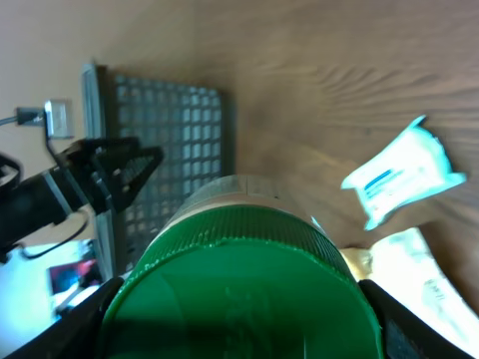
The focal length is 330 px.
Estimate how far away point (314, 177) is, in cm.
49.5
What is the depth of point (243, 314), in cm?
7.4
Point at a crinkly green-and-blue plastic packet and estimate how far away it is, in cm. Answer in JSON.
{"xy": [407, 174], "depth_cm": 33.6}
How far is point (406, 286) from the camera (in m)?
0.310
